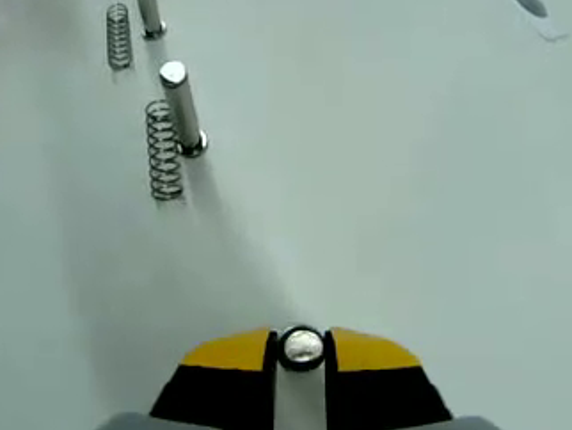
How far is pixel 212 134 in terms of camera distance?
0.190m

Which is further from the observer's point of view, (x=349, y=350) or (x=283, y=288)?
(x=283, y=288)

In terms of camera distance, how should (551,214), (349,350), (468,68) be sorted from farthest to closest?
1. (468,68)
2. (551,214)
3. (349,350)

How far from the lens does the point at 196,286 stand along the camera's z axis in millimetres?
165

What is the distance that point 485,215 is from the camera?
18.6 centimetres

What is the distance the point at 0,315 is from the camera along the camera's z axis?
5.84 inches

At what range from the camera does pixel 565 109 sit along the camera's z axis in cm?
21.9

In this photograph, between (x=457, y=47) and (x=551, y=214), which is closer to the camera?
(x=551, y=214)

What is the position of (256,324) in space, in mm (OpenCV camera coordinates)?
(-13, 49, 161)

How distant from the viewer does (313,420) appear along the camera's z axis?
0.486 feet

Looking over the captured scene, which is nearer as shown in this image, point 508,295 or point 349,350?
point 349,350

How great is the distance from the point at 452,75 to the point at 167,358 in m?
0.233

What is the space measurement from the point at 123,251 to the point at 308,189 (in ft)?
0.312

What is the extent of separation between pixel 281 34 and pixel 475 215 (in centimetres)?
16.0

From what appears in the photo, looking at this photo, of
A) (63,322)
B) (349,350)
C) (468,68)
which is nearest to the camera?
(349,350)

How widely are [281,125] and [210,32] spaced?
8.3 cm

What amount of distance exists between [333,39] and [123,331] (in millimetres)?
206

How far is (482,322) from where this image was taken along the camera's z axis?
0.545ft

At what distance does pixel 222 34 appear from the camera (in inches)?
8.42

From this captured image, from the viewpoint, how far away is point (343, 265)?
173 millimetres

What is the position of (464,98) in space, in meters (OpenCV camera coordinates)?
(0.114, -0.071, 0.211)

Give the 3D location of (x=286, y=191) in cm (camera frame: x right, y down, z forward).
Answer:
(0.0, -1.2, 18.3)

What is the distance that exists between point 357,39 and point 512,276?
17.3 cm
